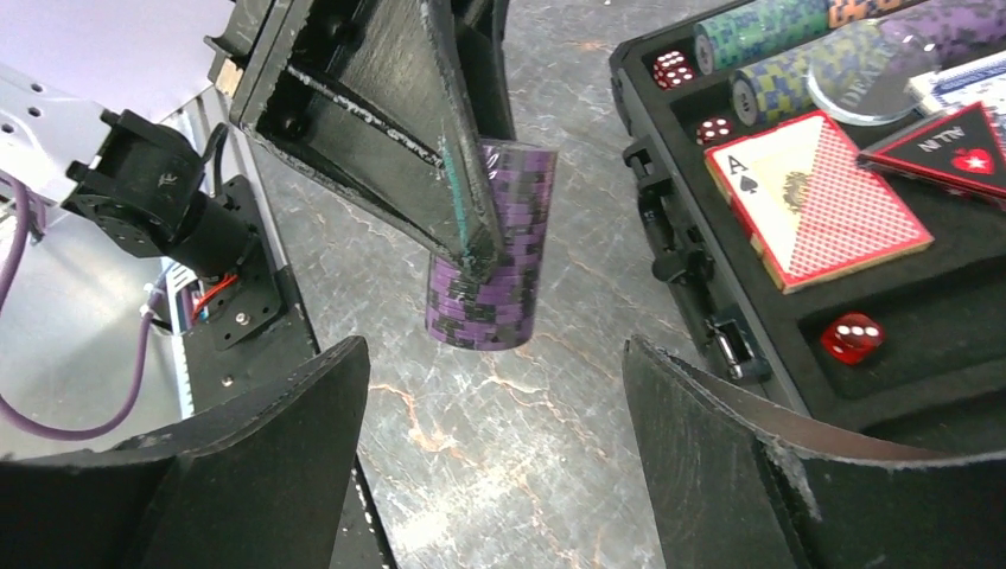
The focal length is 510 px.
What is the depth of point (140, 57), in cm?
59.9
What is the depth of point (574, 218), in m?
0.379
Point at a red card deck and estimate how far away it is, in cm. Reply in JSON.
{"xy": [829, 222], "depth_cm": 24.1}
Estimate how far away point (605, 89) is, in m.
0.424
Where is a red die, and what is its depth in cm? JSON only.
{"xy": [853, 334], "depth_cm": 22.8}
